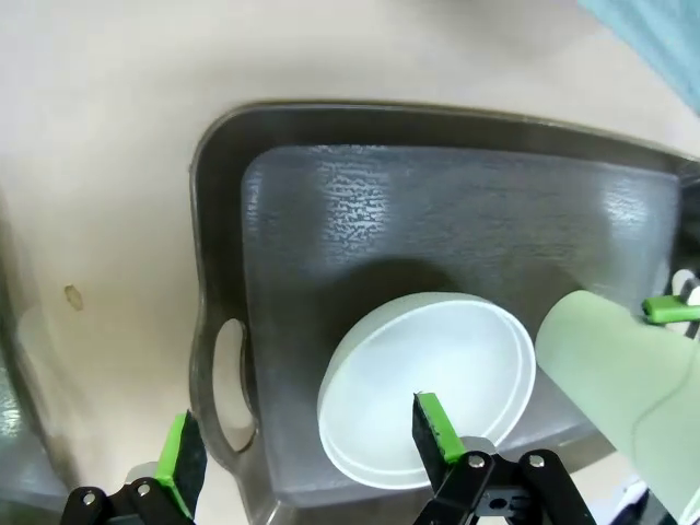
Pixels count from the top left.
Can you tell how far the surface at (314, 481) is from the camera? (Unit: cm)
25.1 centimetres
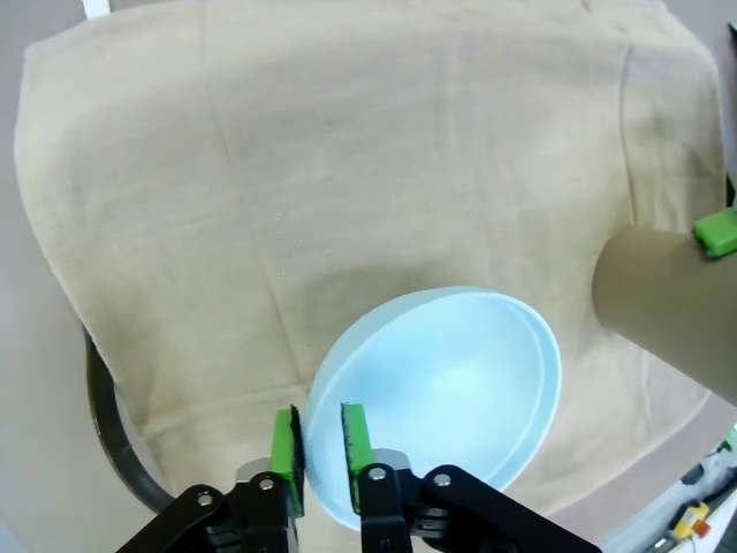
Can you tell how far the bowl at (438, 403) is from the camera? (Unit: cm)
17.0 centimetres
